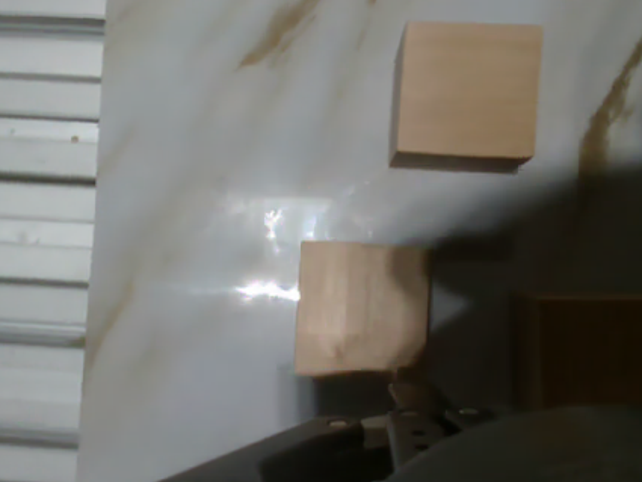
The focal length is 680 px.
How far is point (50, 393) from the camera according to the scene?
305 mm

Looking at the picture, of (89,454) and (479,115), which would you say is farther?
(89,454)

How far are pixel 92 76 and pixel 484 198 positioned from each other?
0.184 meters

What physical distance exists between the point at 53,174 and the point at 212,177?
0.240ft

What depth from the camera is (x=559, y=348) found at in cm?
25.3

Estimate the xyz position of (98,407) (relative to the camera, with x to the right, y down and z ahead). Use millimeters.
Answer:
(-100, 75, 304)

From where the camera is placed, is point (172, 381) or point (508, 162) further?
point (172, 381)

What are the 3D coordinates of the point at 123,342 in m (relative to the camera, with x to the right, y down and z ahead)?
(-0.089, 0.046, 0.304)

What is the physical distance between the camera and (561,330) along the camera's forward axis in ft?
0.829

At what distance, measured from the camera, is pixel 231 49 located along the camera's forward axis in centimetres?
30.6

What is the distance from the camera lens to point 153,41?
30.8 centimetres

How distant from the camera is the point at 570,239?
0.986 ft

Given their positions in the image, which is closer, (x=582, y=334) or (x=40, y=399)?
(x=582, y=334)

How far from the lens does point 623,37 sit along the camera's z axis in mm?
302

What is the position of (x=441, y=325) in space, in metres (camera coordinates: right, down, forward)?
(0.053, 0.037, 0.301)

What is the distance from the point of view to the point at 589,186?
30.1cm

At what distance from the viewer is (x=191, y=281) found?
0.304 metres

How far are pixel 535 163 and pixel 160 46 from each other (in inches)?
6.87

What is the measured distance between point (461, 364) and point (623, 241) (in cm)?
8.7

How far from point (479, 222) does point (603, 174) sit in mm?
57

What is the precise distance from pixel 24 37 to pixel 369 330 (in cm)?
20.6
